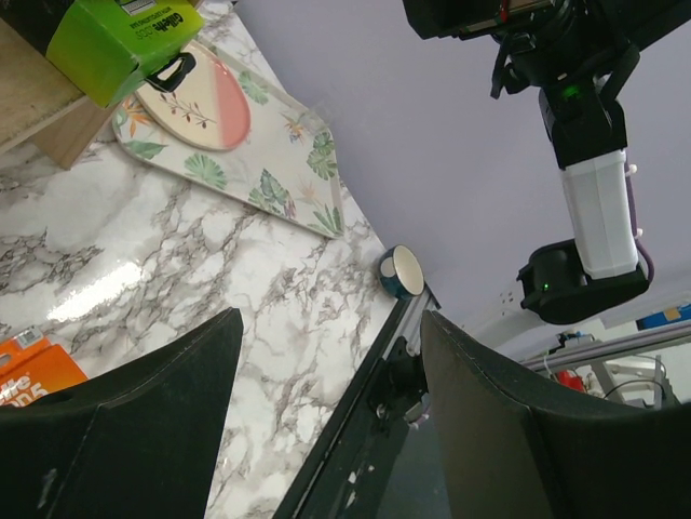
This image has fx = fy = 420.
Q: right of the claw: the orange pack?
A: No.
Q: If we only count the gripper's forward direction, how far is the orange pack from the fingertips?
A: The forward offset of the orange pack from the gripper's fingertips along the approach axis is 8.6 cm.
